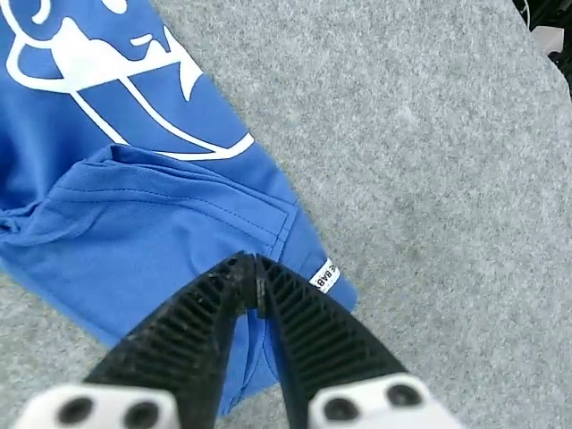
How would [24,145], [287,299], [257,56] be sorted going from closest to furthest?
[287,299], [24,145], [257,56]

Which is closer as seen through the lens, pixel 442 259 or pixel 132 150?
pixel 132 150

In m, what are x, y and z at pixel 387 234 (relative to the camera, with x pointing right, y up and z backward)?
(0.066, -0.016, -0.252)

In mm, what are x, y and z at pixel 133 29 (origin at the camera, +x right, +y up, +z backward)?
(-70, 85, -193)

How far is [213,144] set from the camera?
204mm

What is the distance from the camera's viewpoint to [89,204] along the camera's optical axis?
0.560ft

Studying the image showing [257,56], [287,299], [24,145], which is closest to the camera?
[287,299]

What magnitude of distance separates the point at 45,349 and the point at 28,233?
73 mm

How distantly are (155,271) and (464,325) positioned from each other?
0.205 metres

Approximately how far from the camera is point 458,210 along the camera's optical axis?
26.4 cm

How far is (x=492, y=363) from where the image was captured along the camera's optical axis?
28.2 centimetres

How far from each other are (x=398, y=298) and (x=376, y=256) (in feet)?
0.107

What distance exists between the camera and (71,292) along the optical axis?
181 mm

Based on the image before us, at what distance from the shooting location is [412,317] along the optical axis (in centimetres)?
26.2

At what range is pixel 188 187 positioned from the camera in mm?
187

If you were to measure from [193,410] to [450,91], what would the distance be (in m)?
0.246

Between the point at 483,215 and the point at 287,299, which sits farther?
the point at 483,215

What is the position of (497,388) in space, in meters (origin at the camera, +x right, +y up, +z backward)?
(0.152, -0.126, -0.287)

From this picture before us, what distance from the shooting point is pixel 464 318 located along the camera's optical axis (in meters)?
0.270

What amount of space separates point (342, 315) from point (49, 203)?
0.419 ft

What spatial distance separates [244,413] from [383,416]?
18.6 cm

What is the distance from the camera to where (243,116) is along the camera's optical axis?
0.223m

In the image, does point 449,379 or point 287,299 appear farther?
point 449,379
